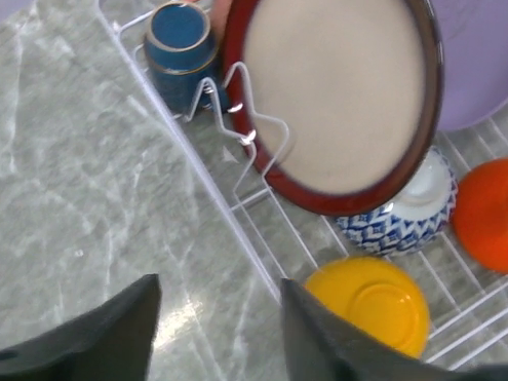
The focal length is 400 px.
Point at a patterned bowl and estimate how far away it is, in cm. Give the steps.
Location: (395, 229)
Opposite edges: (360, 247), (453, 176)
Size in pixels = sqrt((453 - 360)^2 + (247 - 176)^2) = 117 px
Real size ≈ 9.7 cm
Depth = focal length * real size / size in pixels = 400 * 9.7 / 117 = 33.2 cm
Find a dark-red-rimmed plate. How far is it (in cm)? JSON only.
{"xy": [315, 200], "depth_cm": 34.7}
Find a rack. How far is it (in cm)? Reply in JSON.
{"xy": [491, 316], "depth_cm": 37.9}
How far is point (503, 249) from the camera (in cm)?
34.7
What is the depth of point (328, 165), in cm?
33.1
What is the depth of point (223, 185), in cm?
40.7
